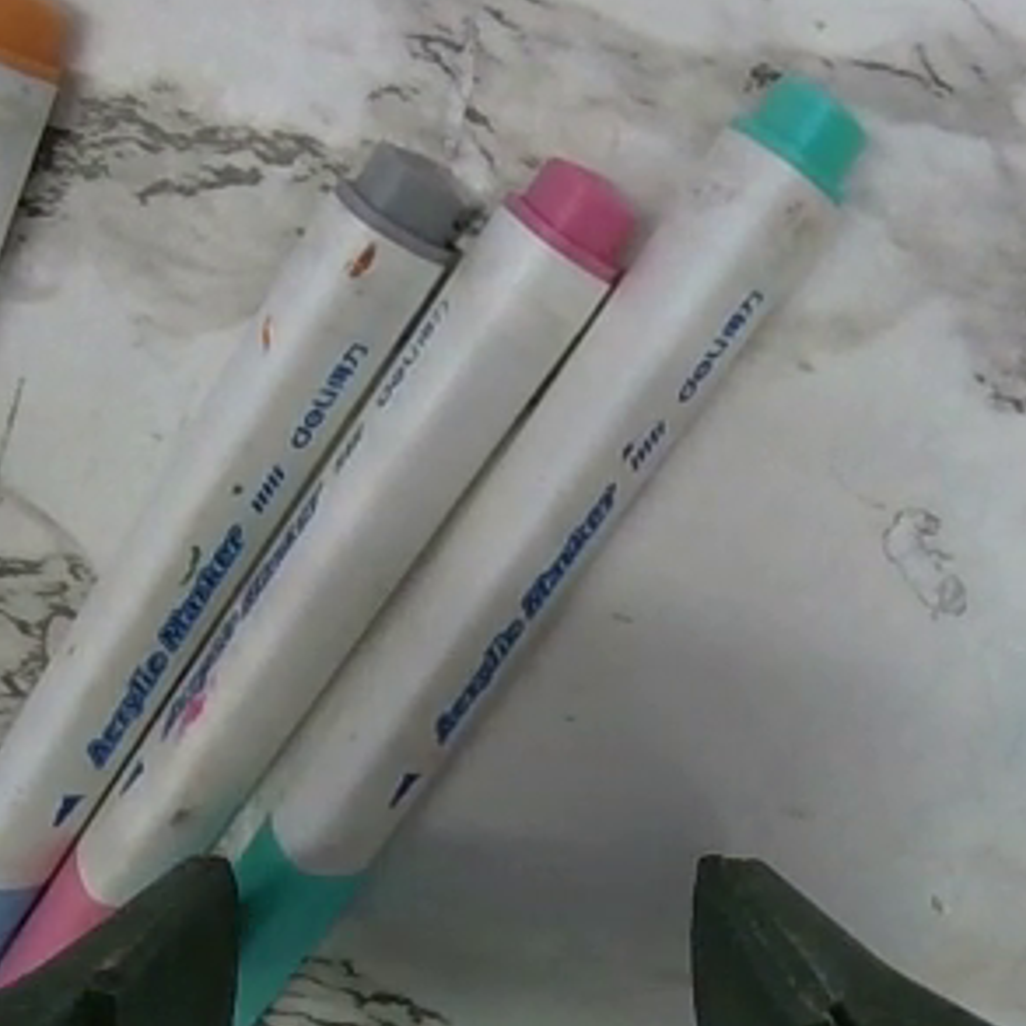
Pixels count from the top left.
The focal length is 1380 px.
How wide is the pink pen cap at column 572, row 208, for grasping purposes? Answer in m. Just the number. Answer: 0.011
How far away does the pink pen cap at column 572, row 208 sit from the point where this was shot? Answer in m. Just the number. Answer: 0.128
